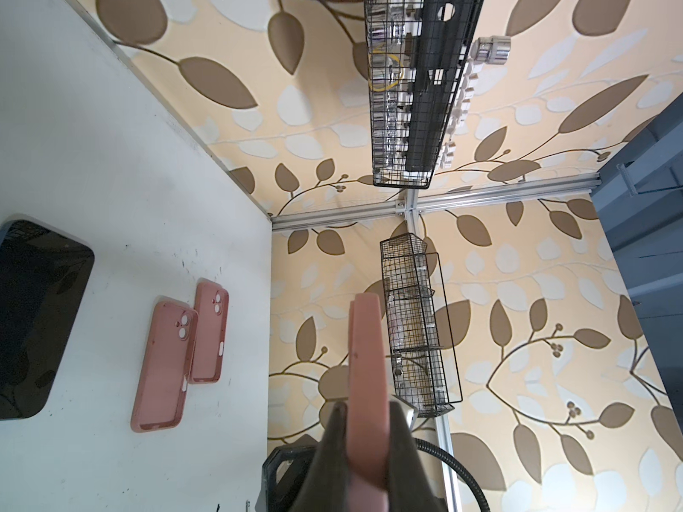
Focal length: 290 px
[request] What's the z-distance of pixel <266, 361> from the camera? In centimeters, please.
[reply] Its depth is about 70.6 cm.
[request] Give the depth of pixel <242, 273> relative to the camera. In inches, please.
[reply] Close to 25.3 in.
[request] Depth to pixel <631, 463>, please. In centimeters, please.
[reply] About 56.4 cm.
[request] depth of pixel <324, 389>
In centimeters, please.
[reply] Roughly 74.4 cm from the viewpoint.
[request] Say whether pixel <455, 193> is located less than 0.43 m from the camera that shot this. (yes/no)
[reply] No
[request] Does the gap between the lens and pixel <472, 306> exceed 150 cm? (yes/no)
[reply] No
